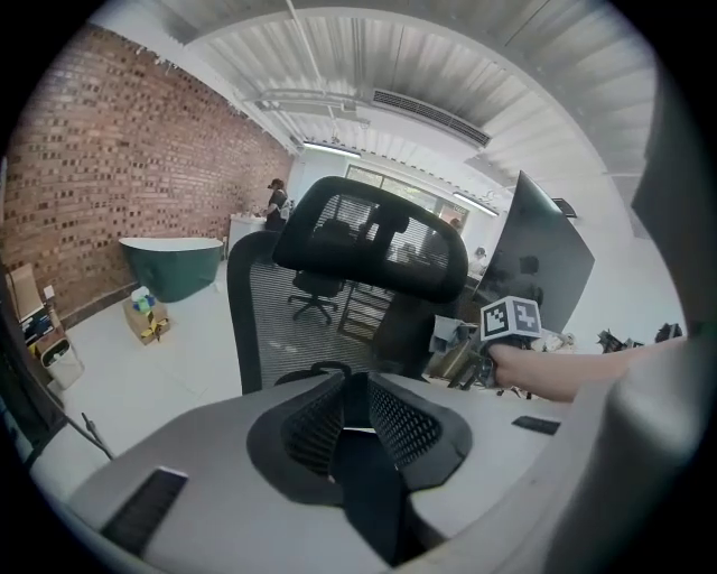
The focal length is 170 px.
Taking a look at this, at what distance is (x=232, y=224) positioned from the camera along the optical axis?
7.429 ft

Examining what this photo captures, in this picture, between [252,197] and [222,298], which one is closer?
[222,298]

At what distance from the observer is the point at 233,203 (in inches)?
86.82

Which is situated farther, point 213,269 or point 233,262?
point 213,269

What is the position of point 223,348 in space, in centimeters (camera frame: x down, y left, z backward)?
(49.6, 103.2, -104.3)

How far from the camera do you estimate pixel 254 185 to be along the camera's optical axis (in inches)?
98.79

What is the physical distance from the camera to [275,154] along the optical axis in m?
2.641

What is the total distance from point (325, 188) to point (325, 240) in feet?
0.241

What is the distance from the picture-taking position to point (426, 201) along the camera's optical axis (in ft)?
12.094

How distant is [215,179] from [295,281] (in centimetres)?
271.8

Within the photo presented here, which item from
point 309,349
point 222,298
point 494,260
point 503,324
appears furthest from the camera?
point 222,298

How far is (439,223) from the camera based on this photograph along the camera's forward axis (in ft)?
0.867

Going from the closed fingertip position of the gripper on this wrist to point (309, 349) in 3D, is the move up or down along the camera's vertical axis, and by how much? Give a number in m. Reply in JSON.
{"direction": "down", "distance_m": 0.080}

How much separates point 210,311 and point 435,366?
209.1 centimetres

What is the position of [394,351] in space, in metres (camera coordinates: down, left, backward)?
(0.152, -0.081, -0.358)

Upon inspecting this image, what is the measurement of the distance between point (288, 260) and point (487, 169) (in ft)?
11.197

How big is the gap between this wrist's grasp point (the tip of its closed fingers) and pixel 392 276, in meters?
0.188

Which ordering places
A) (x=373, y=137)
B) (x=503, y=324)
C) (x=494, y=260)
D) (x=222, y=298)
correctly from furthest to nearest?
(x=373, y=137) > (x=222, y=298) > (x=494, y=260) > (x=503, y=324)

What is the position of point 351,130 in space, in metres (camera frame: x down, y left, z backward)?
(-2.671, 0.130, -2.360)

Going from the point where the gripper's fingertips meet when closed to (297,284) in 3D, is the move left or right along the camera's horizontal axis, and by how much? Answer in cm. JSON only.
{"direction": "left", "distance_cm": 11.3}

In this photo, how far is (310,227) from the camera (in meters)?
0.228

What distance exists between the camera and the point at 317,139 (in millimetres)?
2903

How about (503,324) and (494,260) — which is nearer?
(503,324)

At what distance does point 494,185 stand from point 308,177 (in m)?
3.866

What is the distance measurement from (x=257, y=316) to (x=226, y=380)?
1027mm

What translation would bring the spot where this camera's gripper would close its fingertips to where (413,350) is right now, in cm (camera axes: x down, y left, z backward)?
(10.1, -11.9, -25.2)

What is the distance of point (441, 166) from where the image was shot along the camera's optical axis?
8.654ft
